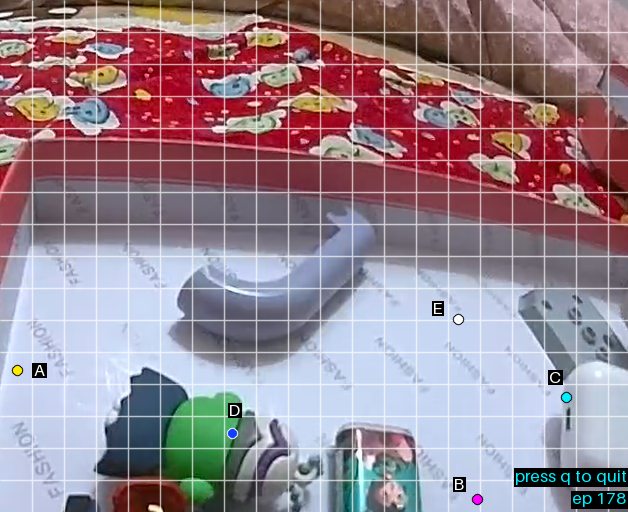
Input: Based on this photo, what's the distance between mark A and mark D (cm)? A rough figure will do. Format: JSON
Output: {"result_cm": 6}
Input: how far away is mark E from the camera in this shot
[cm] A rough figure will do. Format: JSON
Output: {"result_cm": 20}
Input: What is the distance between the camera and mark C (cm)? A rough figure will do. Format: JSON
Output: {"result_cm": 17}
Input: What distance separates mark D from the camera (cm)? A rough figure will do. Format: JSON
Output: {"result_cm": 12}
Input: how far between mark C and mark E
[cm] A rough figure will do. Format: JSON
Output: {"result_cm": 5}
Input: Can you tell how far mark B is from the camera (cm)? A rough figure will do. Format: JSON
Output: {"result_cm": 15}
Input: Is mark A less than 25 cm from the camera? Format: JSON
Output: {"result": true}
